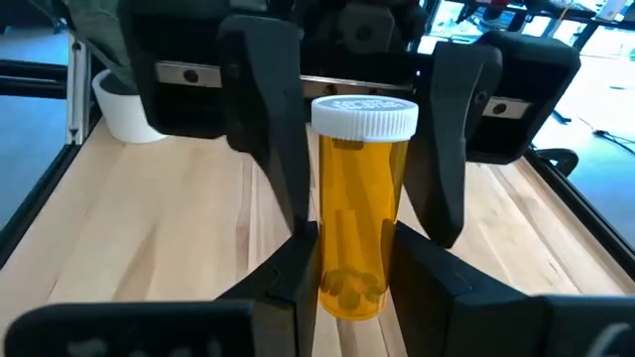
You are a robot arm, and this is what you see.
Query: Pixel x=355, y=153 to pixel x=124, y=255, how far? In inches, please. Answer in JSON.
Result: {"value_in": 13}
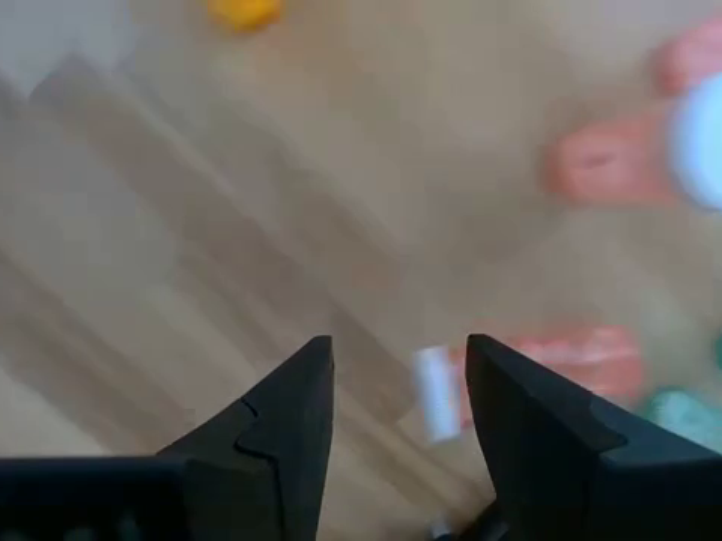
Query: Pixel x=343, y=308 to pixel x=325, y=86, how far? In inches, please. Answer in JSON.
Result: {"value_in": 7}
